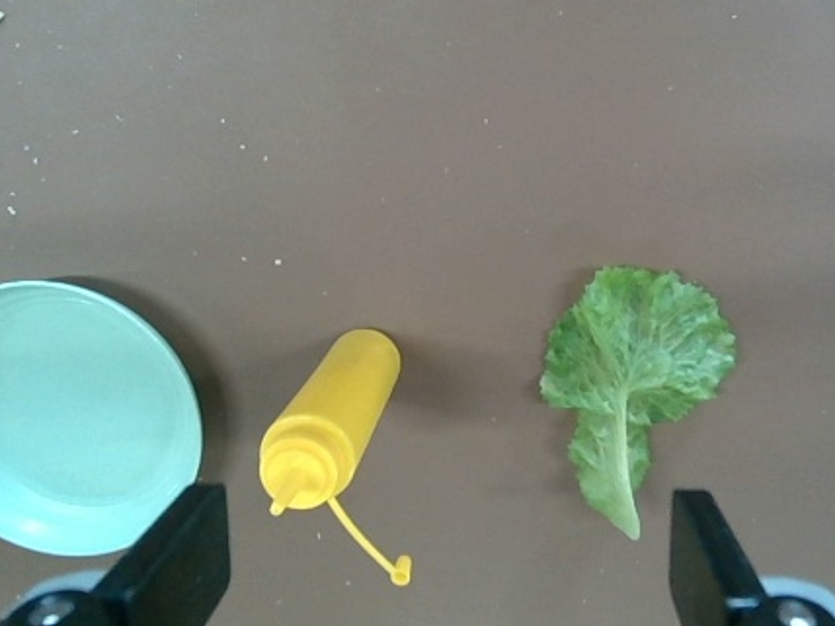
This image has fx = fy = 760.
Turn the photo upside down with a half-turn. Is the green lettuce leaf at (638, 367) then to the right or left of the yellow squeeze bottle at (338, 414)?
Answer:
left
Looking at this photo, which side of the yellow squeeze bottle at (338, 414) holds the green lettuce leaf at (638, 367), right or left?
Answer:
right
